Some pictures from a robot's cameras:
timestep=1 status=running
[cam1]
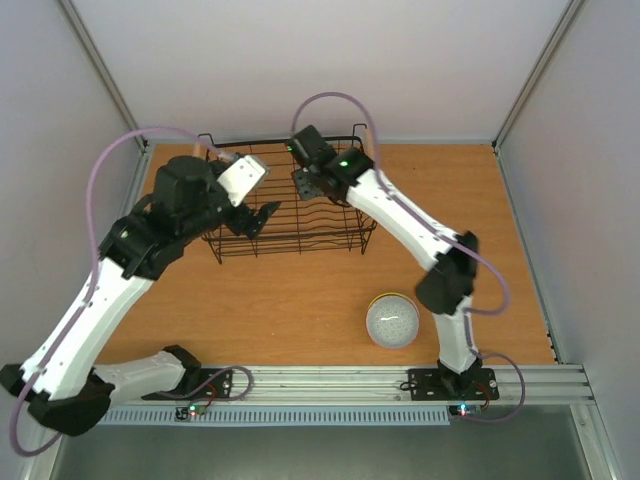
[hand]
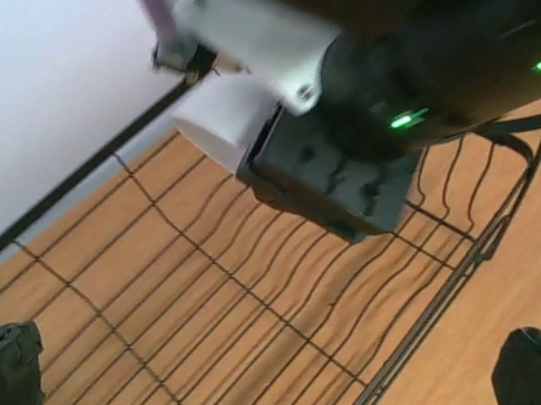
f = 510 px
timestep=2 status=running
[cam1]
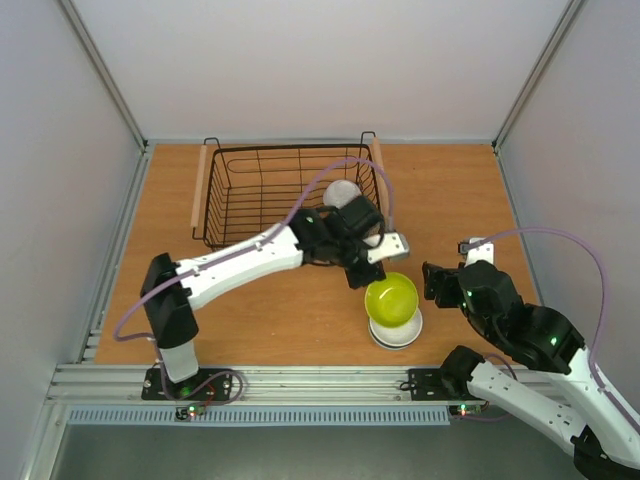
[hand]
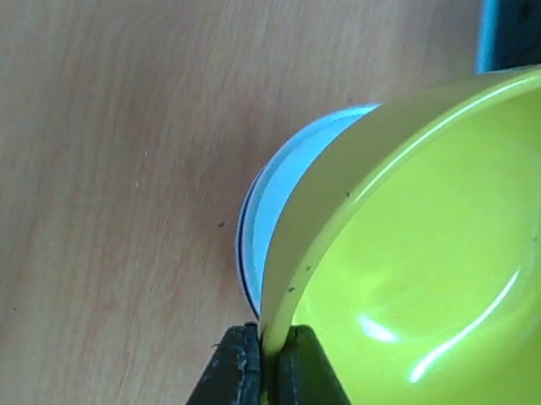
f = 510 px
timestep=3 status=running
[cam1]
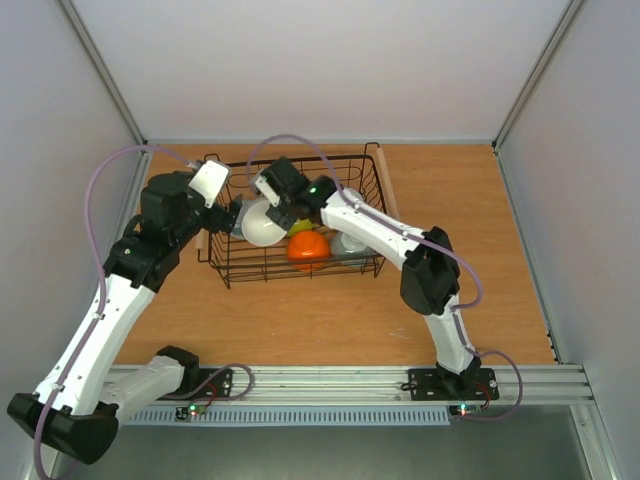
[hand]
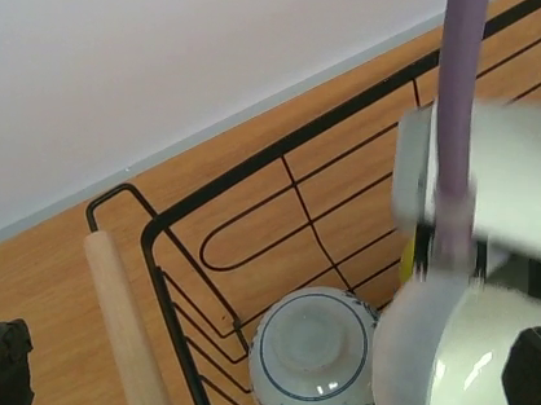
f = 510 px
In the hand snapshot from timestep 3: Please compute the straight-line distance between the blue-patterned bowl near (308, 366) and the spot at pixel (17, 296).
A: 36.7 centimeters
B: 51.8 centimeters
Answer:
A
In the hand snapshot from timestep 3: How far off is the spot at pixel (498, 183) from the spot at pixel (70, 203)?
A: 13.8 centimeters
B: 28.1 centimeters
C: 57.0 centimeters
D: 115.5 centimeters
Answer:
C
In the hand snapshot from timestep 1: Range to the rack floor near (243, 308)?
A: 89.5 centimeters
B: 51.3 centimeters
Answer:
B
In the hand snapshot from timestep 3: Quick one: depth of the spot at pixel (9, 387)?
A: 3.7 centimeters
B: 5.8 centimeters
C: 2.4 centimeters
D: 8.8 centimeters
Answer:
D
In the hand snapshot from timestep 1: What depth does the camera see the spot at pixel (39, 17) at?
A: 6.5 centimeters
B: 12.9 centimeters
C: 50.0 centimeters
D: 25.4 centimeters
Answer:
C
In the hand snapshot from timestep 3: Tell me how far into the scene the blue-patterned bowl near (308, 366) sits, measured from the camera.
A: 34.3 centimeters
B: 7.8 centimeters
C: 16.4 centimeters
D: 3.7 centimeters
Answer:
A
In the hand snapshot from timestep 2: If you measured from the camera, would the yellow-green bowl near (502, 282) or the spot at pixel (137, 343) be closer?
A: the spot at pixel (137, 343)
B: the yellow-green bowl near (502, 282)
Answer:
B
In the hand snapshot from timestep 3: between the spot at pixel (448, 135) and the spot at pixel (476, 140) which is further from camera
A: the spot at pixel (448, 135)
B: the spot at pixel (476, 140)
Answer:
B
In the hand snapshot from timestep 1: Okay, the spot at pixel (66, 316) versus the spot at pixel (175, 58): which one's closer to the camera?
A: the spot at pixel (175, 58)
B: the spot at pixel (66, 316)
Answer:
A
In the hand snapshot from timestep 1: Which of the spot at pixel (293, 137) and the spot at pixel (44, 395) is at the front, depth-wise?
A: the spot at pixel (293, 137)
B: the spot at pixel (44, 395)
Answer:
A
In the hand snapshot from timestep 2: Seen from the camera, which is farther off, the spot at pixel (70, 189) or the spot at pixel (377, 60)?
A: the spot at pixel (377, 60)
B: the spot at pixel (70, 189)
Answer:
A
